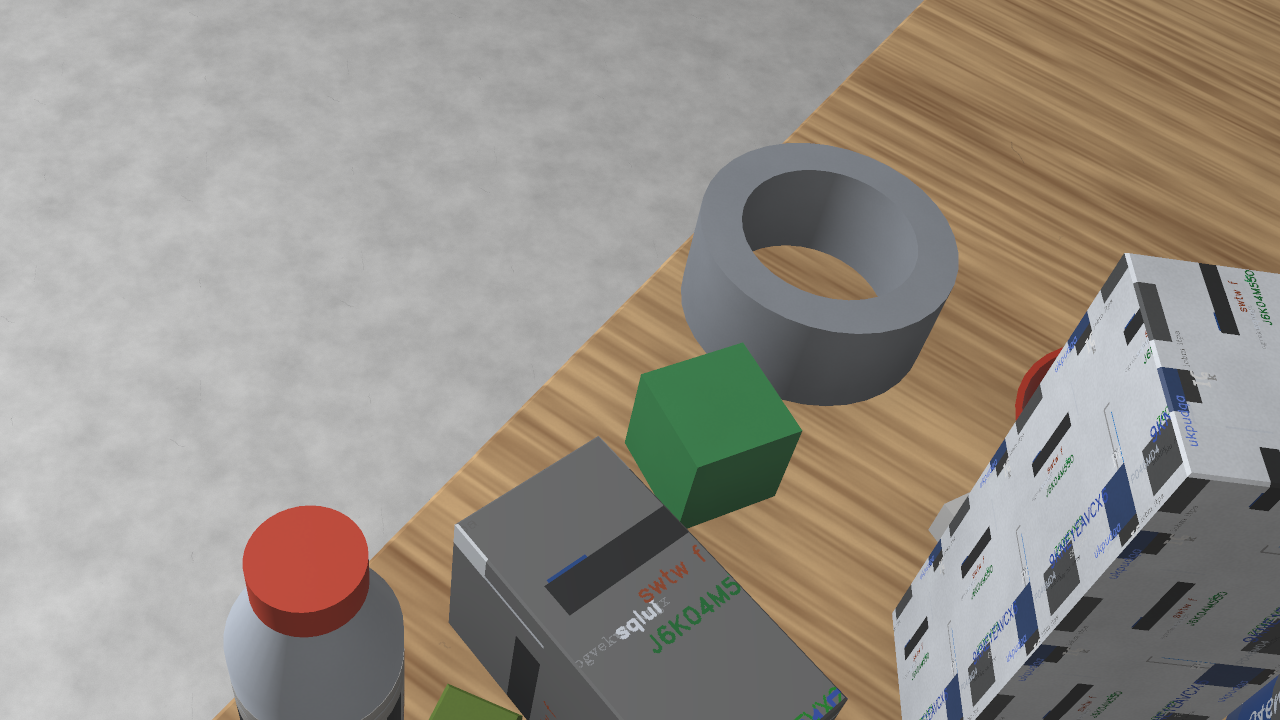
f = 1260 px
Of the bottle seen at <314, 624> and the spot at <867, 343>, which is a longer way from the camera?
the spot at <867, 343>

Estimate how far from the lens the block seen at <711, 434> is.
45.7cm

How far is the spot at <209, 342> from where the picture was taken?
150.7cm

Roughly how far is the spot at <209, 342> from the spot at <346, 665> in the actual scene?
127.0cm

